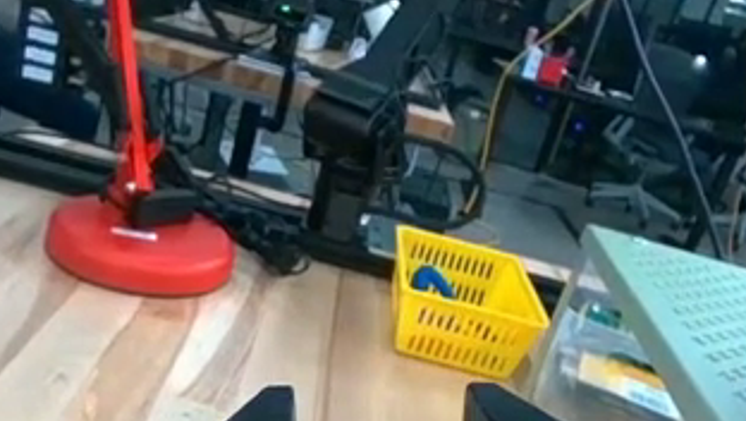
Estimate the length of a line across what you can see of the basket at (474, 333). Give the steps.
Actual size ≈ 11.7 cm
Edges: (394, 287), (545, 327)
Size in pixels = √((545 - 394)² + (327 - 287)²) = 156 px
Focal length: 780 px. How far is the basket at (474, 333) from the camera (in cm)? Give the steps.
Depth = focal length × actual size / size in pixels = 780 × 11.7 / 156 = 58.5 cm
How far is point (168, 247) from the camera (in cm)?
59.3
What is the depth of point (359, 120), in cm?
66.7
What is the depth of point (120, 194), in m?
0.598
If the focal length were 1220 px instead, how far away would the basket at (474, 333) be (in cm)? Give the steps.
Depth = focal length × actual size / size in pixels = 1220 × 11.7 / 156 = 91.5 cm
